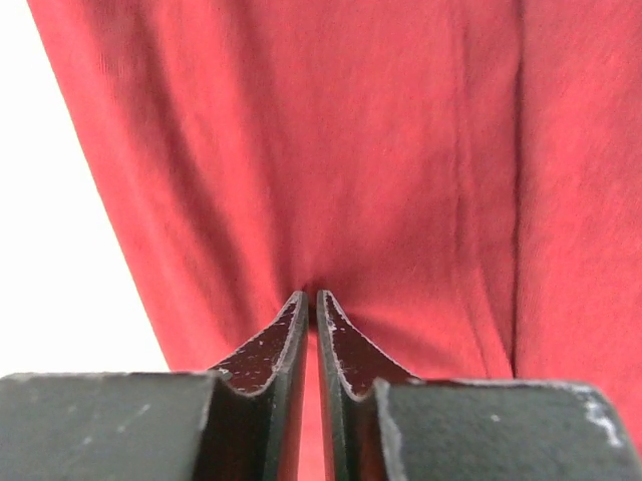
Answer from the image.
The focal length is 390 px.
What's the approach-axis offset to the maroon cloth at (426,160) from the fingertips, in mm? Still 21 millimetres.
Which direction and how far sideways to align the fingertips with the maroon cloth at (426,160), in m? My estimate is 0.038 metres to the right.
